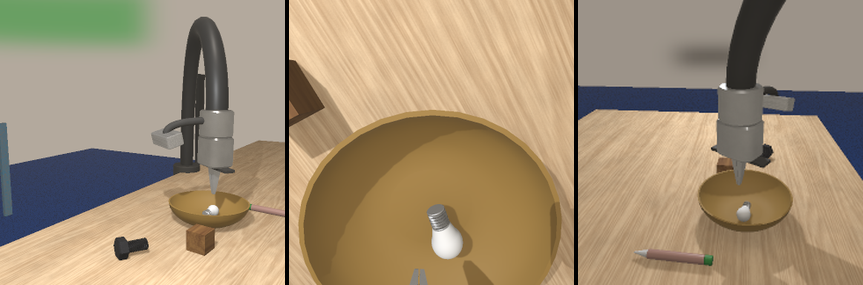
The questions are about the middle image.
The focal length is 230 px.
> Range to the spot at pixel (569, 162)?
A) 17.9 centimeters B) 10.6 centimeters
A
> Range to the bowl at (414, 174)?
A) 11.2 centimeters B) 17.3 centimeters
B
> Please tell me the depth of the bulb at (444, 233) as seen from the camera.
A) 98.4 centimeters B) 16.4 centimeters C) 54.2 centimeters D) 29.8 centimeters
B
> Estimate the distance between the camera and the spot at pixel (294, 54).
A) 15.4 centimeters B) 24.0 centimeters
A
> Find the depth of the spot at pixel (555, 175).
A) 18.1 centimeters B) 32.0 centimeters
A
